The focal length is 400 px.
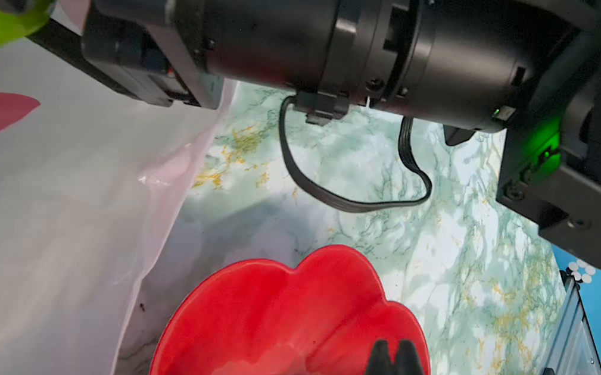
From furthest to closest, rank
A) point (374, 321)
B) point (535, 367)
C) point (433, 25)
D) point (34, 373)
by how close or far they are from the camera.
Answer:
point (535, 367)
point (374, 321)
point (34, 373)
point (433, 25)

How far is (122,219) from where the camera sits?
0.254m

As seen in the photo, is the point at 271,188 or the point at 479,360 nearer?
the point at 271,188

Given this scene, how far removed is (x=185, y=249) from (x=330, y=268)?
92mm

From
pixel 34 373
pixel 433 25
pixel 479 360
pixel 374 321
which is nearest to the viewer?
pixel 433 25

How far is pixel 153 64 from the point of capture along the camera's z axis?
11.1 centimetres

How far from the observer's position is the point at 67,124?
24.3cm

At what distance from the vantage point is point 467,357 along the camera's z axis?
444 mm

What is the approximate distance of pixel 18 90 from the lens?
0.232 metres

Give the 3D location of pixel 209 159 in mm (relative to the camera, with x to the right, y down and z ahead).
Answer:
(-57, -20, 289)

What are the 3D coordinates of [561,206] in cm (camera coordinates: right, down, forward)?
(7.4, 0.6, 10.2)

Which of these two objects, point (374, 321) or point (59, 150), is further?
point (374, 321)

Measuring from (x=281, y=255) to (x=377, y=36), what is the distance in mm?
230

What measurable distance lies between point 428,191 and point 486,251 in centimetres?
14.9

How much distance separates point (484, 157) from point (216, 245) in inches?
16.28

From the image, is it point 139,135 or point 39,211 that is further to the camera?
point 139,135

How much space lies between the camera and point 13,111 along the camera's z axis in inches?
9.05

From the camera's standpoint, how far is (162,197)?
26.9 cm

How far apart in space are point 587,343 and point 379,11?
83.6 centimetres

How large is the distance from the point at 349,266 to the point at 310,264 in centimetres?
3.8

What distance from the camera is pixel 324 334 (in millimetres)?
317

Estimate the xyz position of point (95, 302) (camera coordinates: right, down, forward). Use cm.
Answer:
(-9.9, 5.2, 24.3)

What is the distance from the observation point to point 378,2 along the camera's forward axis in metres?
0.101
